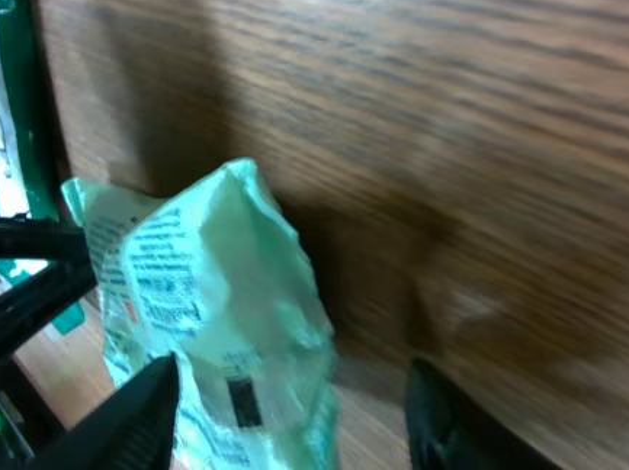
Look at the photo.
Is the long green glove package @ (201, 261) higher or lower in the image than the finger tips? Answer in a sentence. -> The long green glove package @ (201, 261) is higher in the image.
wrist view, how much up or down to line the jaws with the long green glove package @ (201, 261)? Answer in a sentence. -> Offset is 0.020 metres up.
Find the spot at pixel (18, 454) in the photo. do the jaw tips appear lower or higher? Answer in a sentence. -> In the photo, the jaw tips appear higher than the spot at pixel (18, 454).
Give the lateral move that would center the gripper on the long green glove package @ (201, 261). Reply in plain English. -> 0.019 metres to the left to line up with the long green glove package @ (201, 261).
